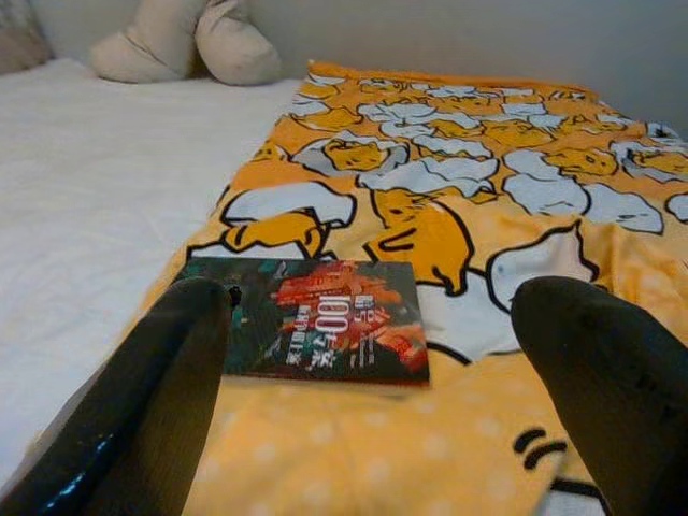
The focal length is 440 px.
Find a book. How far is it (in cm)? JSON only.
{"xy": [312, 319], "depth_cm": 30.7}
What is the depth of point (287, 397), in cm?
23.2
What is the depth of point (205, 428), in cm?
8.5
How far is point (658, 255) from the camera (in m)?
0.314
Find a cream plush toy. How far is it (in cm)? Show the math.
Location: (154, 51)
Edges: (99, 42), (269, 42)
Size in pixels = 269 - 99 = 170 px
Real size ≈ 40.2 cm
Distance = focal length × real size / size in pixels = 440 × 40.2 / 170 = 104.0 cm
